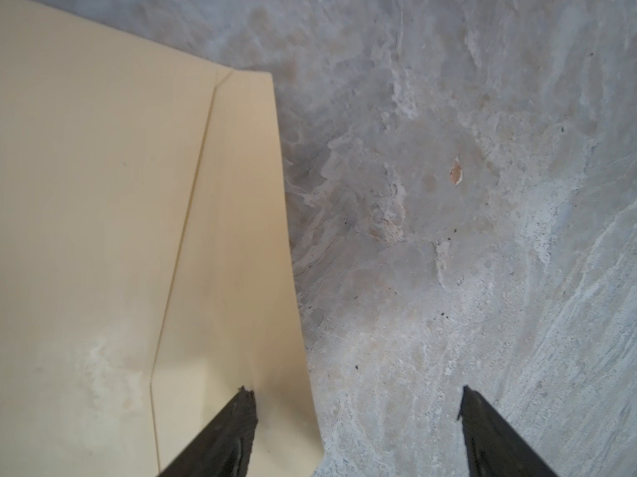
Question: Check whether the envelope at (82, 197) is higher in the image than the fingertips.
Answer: Yes.

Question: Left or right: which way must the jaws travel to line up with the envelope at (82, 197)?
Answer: Pretty sure it's left.

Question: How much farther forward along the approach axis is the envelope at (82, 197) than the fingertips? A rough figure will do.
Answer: Looks like 1 in.

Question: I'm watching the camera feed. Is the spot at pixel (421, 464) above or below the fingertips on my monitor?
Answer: The spot at pixel (421, 464) appears below the fingertips in the picture.

